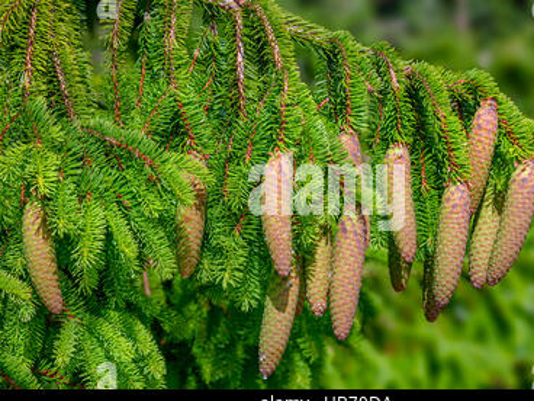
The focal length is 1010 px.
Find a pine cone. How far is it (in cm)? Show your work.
Pixel: (447, 250)
Opposite edges: (433, 320), (462, 183)
Span in pixels = √((462 - 433)² + (320 - 183)²) = 140 px
Actual span ≈ 11.5 cm
Depth = focal length × actual span / span in pixels = 1010 × 11.5 / 140 = 83.0 cm
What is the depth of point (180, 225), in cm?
82.8
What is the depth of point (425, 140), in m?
0.874
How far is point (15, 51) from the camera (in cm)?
87.7
